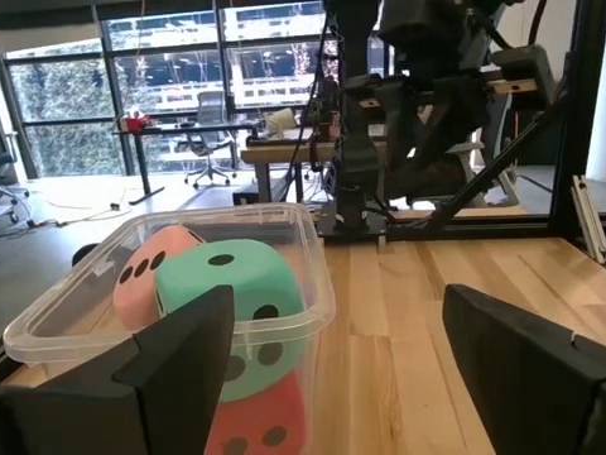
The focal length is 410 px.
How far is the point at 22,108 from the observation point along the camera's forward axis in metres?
4.48

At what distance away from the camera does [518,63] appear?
0.954 ft

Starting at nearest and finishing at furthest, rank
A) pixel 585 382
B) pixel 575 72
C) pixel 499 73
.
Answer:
pixel 585 382 < pixel 499 73 < pixel 575 72

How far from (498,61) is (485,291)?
329mm

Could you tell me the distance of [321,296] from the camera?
243 mm

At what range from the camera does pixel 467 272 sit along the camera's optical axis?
593mm

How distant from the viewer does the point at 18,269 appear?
2.94 metres

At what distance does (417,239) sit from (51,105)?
4.94m

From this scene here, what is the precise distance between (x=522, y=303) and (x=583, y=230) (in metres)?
0.24

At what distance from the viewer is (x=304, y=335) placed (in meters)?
0.22

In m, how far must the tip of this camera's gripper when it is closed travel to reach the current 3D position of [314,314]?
0.12

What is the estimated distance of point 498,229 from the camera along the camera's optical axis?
710 millimetres

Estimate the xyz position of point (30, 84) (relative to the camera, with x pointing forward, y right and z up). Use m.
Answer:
(4.397, -2.929, 1.543)

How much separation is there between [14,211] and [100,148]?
1.08 metres

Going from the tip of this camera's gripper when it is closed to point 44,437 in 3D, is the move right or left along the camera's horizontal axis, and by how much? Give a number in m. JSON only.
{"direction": "left", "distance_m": 0.036}

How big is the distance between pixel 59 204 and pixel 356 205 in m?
4.45

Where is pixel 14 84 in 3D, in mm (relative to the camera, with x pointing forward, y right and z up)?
(4412, -3116, 1549)

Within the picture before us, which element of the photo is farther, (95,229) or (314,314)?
(95,229)

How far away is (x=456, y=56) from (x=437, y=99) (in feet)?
0.14

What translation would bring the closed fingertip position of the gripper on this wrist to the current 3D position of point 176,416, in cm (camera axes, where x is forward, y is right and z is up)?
(-4.0, -3.3, -1.2)

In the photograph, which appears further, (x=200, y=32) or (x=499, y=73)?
(x=200, y=32)

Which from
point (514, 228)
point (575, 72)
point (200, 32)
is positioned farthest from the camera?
point (200, 32)

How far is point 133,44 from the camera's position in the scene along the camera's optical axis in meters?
4.20

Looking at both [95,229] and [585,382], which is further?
[95,229]

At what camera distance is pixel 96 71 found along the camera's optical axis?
4.31 metres

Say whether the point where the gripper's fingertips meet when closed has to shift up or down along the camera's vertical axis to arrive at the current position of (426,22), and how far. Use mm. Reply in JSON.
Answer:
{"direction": "up", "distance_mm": 177}

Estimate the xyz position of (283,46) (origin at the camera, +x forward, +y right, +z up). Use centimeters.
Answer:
(404.8, -19.2, 179.2)
